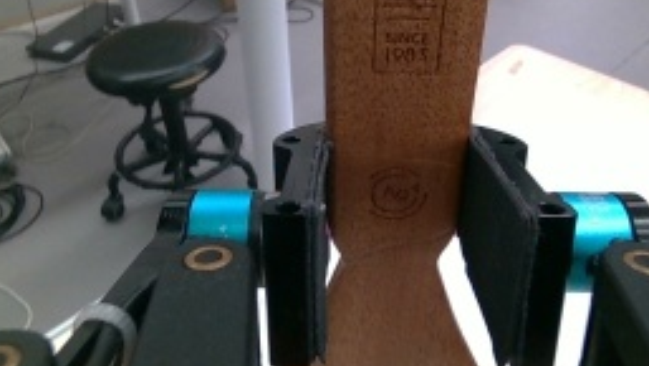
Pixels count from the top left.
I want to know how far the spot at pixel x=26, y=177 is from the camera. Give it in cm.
roughly 158.0 centimeters
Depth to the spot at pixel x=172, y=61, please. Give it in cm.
roughly 119.3 centimeters
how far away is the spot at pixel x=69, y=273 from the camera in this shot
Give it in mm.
roughly 1322 millimeters
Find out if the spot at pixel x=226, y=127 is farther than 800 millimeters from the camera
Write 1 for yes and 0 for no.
1
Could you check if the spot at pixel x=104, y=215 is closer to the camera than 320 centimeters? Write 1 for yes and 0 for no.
1
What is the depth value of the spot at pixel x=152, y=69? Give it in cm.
roughly 117.1 centimeters
